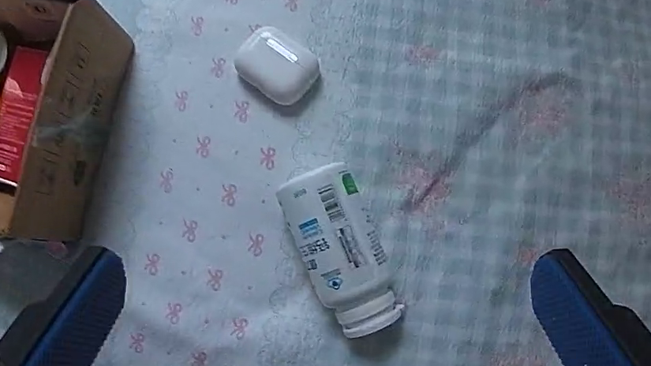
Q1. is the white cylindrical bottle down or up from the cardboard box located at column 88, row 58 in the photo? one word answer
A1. down

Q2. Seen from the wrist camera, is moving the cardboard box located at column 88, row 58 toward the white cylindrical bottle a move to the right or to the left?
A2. right

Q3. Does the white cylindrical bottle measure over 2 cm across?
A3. yes

